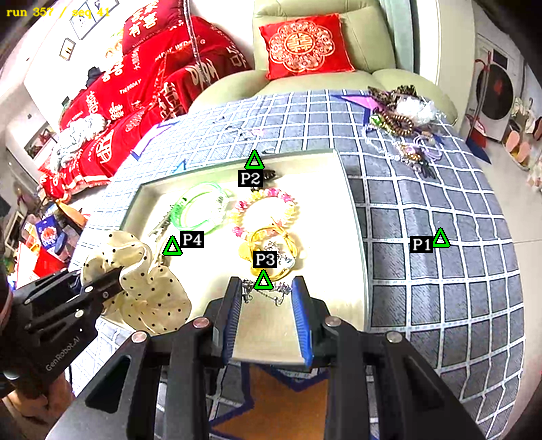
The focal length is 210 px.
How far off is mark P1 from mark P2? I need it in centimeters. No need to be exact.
roughly 23 cm
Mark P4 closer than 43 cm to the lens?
yes
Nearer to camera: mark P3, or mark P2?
mark P3
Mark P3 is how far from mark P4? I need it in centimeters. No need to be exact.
roughly 13 cm
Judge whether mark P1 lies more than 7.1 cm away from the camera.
yes
